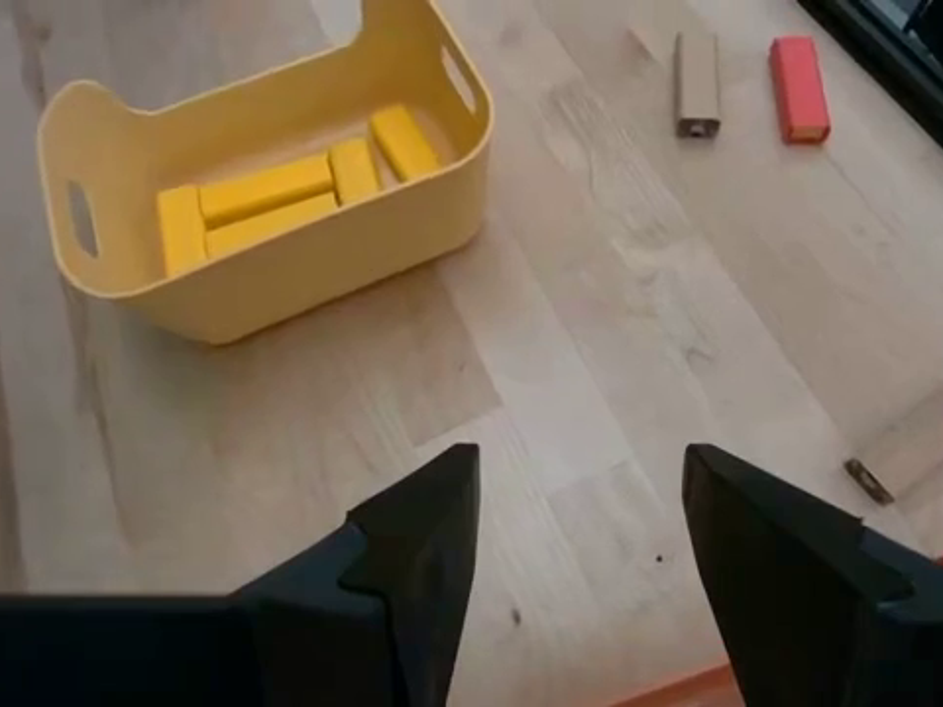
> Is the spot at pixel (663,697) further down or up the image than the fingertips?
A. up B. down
B
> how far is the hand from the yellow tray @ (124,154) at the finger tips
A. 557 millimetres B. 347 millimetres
B
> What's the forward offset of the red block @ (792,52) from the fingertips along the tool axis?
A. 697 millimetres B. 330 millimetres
B
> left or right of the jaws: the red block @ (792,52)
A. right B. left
A
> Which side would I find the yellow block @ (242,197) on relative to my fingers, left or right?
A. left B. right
A
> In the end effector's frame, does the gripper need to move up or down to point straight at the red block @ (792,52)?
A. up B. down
A
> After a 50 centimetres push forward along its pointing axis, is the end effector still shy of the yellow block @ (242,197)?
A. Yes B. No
B
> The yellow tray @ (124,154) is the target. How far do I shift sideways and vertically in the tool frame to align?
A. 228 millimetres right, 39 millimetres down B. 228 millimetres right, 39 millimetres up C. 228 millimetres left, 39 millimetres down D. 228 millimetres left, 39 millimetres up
D
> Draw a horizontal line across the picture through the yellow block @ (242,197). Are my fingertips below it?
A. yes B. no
A
